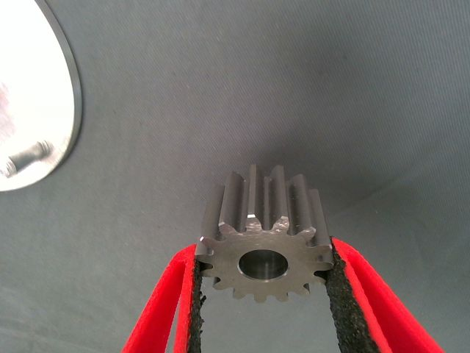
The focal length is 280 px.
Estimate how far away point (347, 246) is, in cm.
8.3
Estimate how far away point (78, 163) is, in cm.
16.6
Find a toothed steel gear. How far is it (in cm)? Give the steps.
Position in the image: (265, 243)
Edge pixels: (202, 233), (327, 233)
Apparent span = 327 - 202 = 125 px
Physical span ~ 3.6 cm
Depth = focal length * physical span / apparent span = 280 * 3.6 / 125 = 8.1 cm
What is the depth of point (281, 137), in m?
0.15
